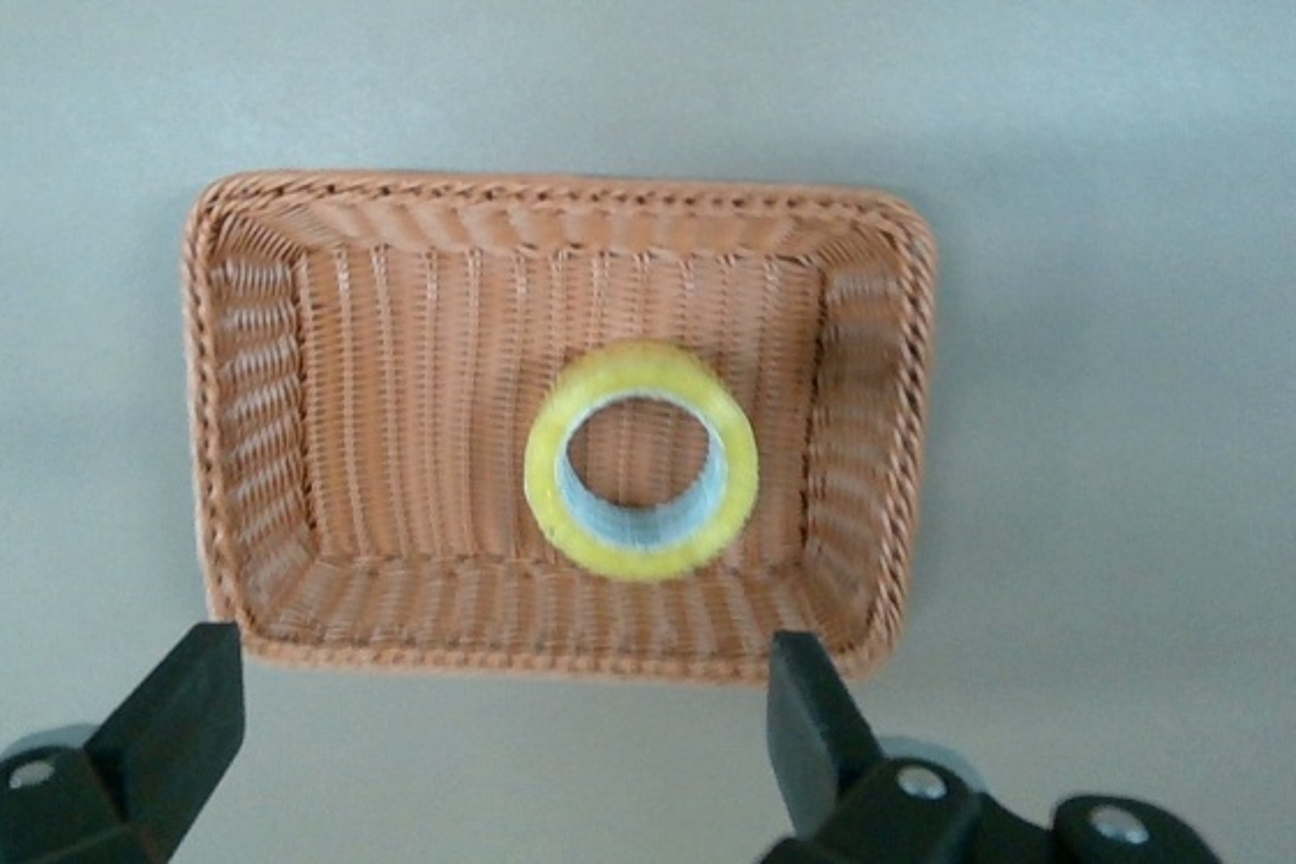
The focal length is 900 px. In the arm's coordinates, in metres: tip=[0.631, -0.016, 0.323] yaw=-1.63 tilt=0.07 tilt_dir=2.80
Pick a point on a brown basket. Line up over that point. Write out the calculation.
Brown basket: at (384, 322)
Going straight down, the gripper lands at: (556, 368)
Gap right in the picture ≈ -0.090 m
Gap up in the picture ≈ 0.027 m
Picture right, in the arm's axes = (cos(yaw), sin(yaw)) = (cos(-1.63), sin(-1.63)) = (-0.059, -0.998)
Picture up, in the arm's axes = (-sin(yaw), cos(yaw)) = (0.998, -0.059)
Move = gap right × picture right + gap up × picture up = -0.090 × (-0.059, -0.998) + 0.027 × (0.998, -0.059) = (0.032, 0.088) m
Goal = tip + move = (0.631, -0.016) + (0.032, 0.088) = (0.663, 0.072) m
Length of the move = √(0.032² + 0.088²) = 0.094 m
Lined up before the move (within 0.02 m)? 0.094 ≥ 0.02, so no
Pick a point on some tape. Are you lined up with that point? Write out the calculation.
Tape: at (620, 541)
Going straight down, the gripper lands at: (556, 368)
Gap right in the picture ≈ 0.031 m
Gap up in the picture ≈ -0.078 m
Picture right, in the arm's axes = (cos(yaw), sin(yaw)) = (cos(-1.63), sin(-1.63)) = (-0.059, -0.998)
Picture up, in the arm's axes = (-sin(yaw), cos(yaw)) = (0.998, -0.059)
Move = gap right × picture right + gap up × picture up = 0.031 × (-0.059, -0.998) + (-0.078) × (0.998, -0.059) = (-0.080, -0.026) m
Goal = tip + move = (0.631, -0.016) + (-0.080, -0.026) = (0.551, -0.042) m
Length of the move = √((-0.080)² + (-0.026)²) = 0.084 m
Lined up (within 0.02 m)? 0.084 ≥ 0.02, so no
